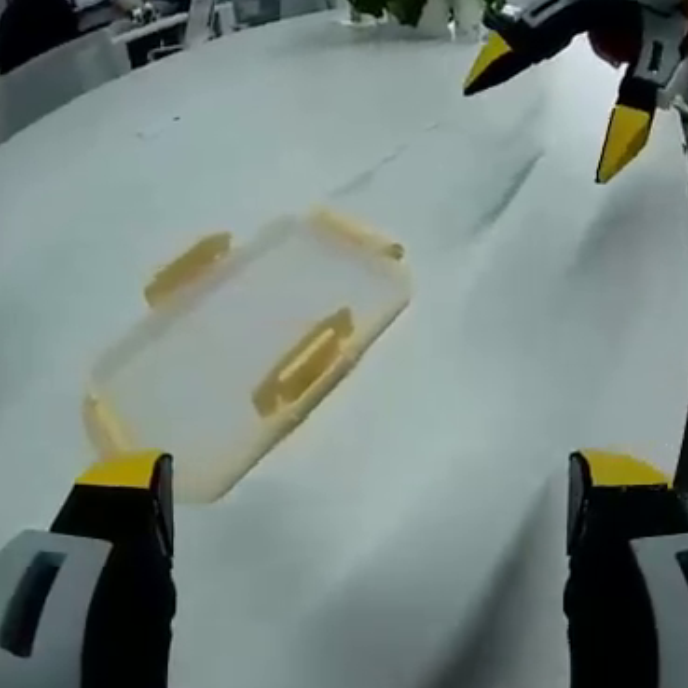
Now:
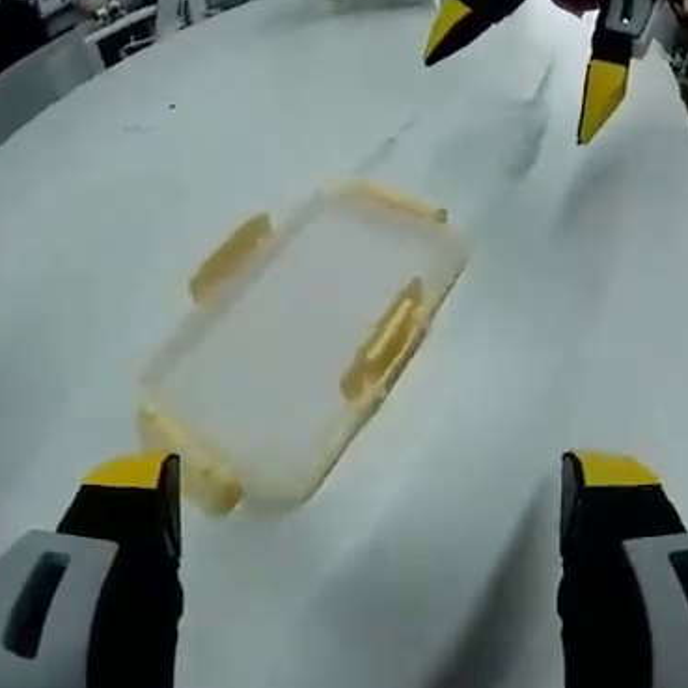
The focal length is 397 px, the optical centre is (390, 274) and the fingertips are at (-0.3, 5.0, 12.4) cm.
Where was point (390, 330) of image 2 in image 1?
[307, 356]
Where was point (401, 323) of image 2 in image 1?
[321, 350]
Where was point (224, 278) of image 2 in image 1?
[180, 288]
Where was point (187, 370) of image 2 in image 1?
[136, 367]
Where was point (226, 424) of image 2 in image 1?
[158, 421]
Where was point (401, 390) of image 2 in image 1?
[320, 413]
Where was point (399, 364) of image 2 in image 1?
[321, 388]
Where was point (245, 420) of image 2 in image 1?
[175, 420]
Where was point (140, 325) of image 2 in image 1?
[103, 322]
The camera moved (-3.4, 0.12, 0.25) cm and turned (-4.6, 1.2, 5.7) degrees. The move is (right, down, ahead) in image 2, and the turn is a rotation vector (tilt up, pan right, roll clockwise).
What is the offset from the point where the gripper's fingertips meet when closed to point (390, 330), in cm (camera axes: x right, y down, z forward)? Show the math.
Same point in image 1: (307, 356)
Lens distortion: small
With the camera's turn undone = (307, 356) rotated by (4.6, -1.2, -5.7) degrees = (306, 332)
Shift in x = 306 − 390 = -84 px
Pixels from centre = 306 − 390 = -84 px
Depth = (focal length × move right − pixels from centre × move ahead) / shift = (397 × (-3.4) − (-84) × 0.25) / (-84) = (-1349.8 − (-21)) / (-84) = -1328.8 / (-84) = 15.8 cm
Right of the camera = (x − centre x) × depth / focal length = (390 − 390) × 15.8 / 397 = 0.0 cm
Down from the camera = (y − centre y) × depth / focal length = (330 − 274) × 15.8 / 397 = 2.2 cm
From the fingertips = (right, down, depth) − fingertips = (0.0, 2.2, 15.8) − (-0.3, 5.0, 12.4) = (0.3, -2.8, 3.4) cm
Between the fingers? no
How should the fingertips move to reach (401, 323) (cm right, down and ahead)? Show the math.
Same point in image 1: (321, 350)
Lens distortion: small
With the camera's turn undone = (321, 350) rotated by (4.6, -1.2, -5.7) degrees = (320, 324)
Shift in x = 320 − 401 = -81 px
Pixels from centre = 320 − 390 = -70 px
Depth = (focal length × move right − pixels from centre × move ahead) / shift = (397 × (-3.4) − (-70) × 0.25) / (-81) = (-1349.8 − (-17.5)) / (-81) = -1332.3 / (-81) = 16.4 cm
Right of the camera = (x − centre x) × depth / focal length = (401 − 390) × 16.4 / 397 = 0.5 cm
Down from the camera = (y − centre y) × depth / focal length = (323 − 274) × 16.4 / 397 = 2.0 cm
From the fingertips = (right, down, depth) − fingertips = (0.5, 2.0, 16.4) − (-0.3, 5.0, 12.4) = (0.8, -3.0, 4.0) cm
Between the fingers? no
